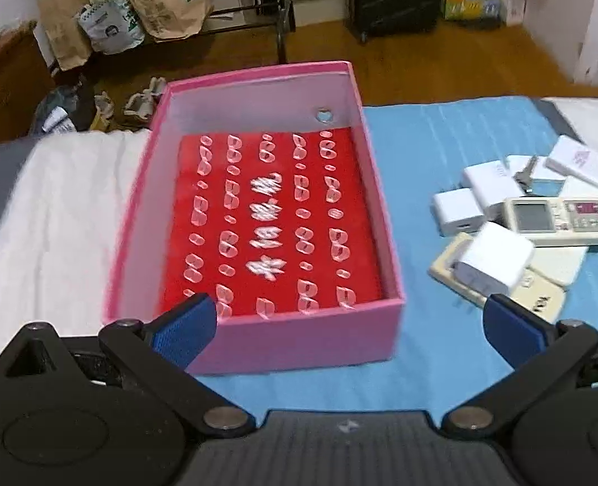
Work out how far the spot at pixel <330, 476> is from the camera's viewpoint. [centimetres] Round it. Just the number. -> 5
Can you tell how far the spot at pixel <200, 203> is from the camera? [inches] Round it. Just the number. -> 17
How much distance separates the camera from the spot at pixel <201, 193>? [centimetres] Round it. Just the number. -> 44
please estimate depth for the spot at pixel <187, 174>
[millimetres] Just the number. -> 453
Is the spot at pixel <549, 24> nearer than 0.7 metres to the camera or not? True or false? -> False
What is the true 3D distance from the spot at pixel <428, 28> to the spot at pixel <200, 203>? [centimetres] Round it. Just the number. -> 148
